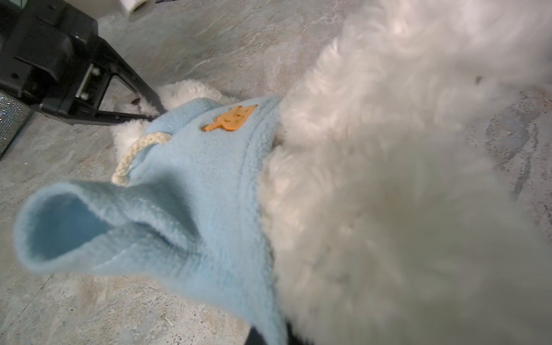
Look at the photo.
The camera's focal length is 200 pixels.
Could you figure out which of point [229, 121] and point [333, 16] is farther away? Point [333, 16].
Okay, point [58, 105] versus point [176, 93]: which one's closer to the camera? Point [58, 105].
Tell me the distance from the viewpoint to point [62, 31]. Around 5.3 in.
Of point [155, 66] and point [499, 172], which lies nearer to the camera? Point [499, 172].
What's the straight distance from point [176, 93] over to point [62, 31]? Around 3.2 in.
